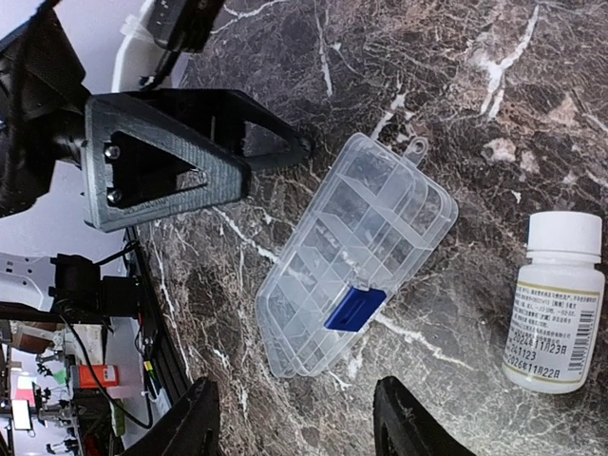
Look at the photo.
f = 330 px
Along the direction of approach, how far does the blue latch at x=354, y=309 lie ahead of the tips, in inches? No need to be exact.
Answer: 2 inches
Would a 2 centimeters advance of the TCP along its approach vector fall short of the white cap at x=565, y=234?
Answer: Nope
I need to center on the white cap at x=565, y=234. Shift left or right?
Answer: Right
